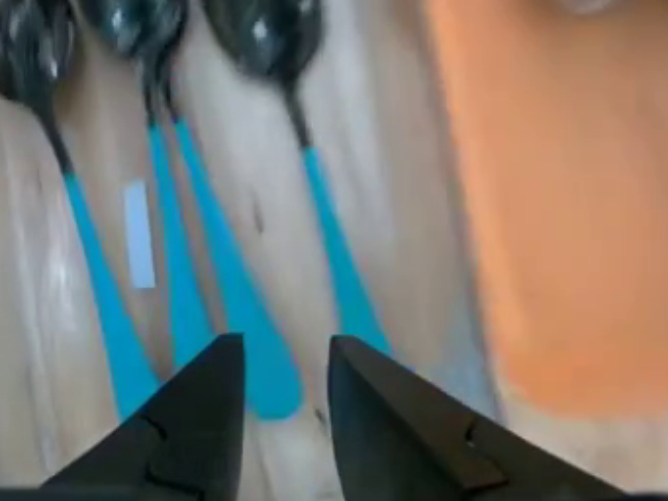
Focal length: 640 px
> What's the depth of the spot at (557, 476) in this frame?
It's about 0.065 m away.
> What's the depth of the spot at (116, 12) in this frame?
It's about 0.222 m away.
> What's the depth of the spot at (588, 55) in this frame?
It's about 0.231 m away.
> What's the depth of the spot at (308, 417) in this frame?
It's about 0.228 m away.
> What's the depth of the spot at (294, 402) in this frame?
It's about 0.226 m away.
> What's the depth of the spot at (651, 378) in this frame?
It's about 0.223 m away.
